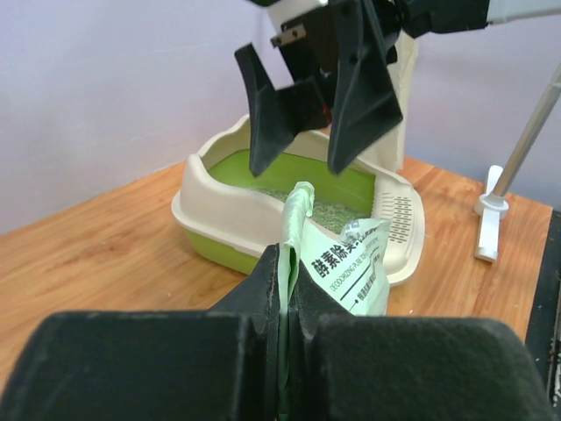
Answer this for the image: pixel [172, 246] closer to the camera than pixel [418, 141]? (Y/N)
Y

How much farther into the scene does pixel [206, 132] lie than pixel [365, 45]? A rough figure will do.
22 inches

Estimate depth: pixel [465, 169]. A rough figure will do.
34 inches

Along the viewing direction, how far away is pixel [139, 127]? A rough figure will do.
26 inches

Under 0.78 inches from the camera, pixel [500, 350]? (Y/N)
N

